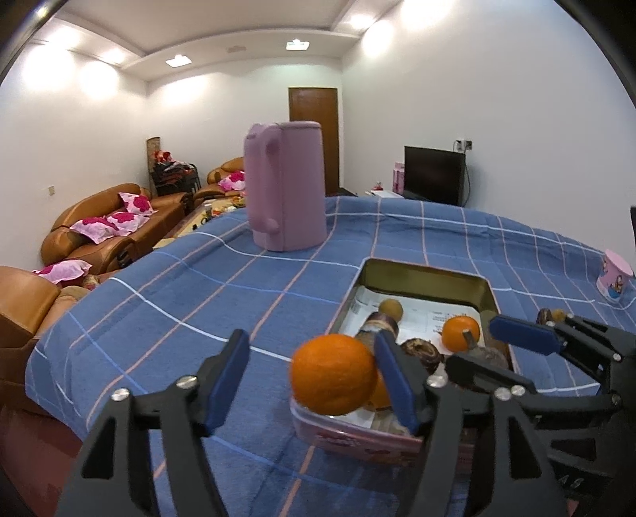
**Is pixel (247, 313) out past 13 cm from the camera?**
Yes.

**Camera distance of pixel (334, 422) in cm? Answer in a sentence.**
Pixel (334, 422) sits 10.9 cm from the camera.

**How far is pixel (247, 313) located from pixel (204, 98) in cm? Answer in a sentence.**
The distance from pixel (247, 313) to pixel (204, 98) is 454.2 cm.

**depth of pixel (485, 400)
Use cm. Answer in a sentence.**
Measured from the camera, pixel (485, 400) is 6.3 cm away.

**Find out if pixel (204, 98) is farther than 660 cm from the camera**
No.

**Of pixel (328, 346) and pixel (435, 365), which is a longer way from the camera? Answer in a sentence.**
For pixel (328, 346) versus pixel (435, 365), the deeper object is pixel (435, 365).

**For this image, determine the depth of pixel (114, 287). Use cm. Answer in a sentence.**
The camera is separated from pixel (114, 287) by 25.3 cm.

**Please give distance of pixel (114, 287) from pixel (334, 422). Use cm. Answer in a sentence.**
Pixel (334, 422) lies at a distance from pixel (114, 287) of about 32.2 cm.

